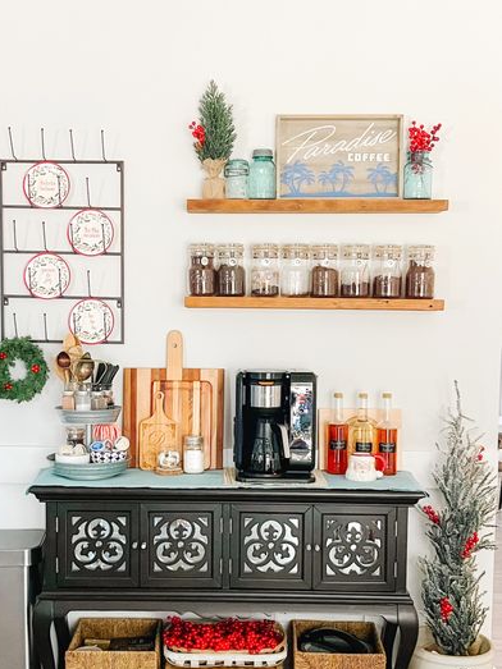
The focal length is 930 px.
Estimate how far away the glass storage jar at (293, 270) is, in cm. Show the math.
Endpoints: (297, 243), (295, 297)
True size ≈ 18.8 cm
Size in the image = √((297 - 295)² + (297 - 243)²) = 54 px
Depth = focal length × true size / size in the image = 930 × 18.8 / 54 = 323.8 cm
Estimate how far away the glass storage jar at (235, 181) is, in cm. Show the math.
Endpoints: (236, 158), (236, 199)
True size ≈ 14.2 cm
Size in the image = 199 - 158 = 41 px
Depth = focal length × true size / size in the image = 930 × 14.2 / 41 = 322.1 cm
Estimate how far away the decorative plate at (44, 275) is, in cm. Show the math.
Endpoints: (46, 252), (46, 299)
True size ≈ 17.4 cm
Size in the image = 299 - 252 = 47 px
Depth = focal length × true size / size in the image = 930 × 17.4 / 47 = 344.3 cm
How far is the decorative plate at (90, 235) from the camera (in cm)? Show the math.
Endpoints: (90, 208), (90, 256)
True size ≈ 17.5 cm
Size in the image = 256 - 208 = 48 px
Depth = focal length × true size / size in the image = 930 × 17.5 / 48 = 339.1 cm
